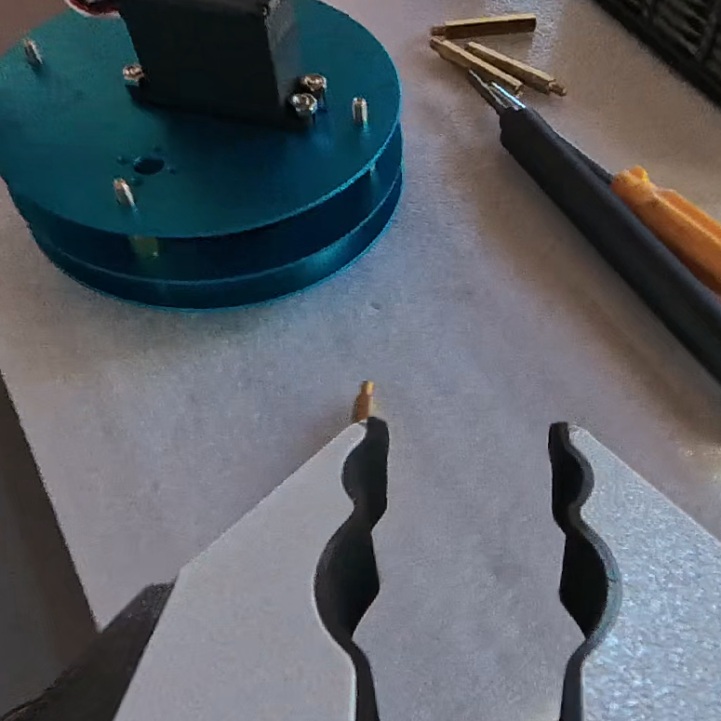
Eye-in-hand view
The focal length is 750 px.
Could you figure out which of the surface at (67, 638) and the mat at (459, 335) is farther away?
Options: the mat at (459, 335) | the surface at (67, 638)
the mat at (459, 335)

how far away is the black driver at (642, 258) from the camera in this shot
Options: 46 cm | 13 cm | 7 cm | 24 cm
24 cm

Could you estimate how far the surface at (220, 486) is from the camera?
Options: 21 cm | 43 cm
21 cm

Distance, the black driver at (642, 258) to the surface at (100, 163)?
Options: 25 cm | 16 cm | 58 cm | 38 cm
16 cm

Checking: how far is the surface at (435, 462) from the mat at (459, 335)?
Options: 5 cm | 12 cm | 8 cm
5 cm

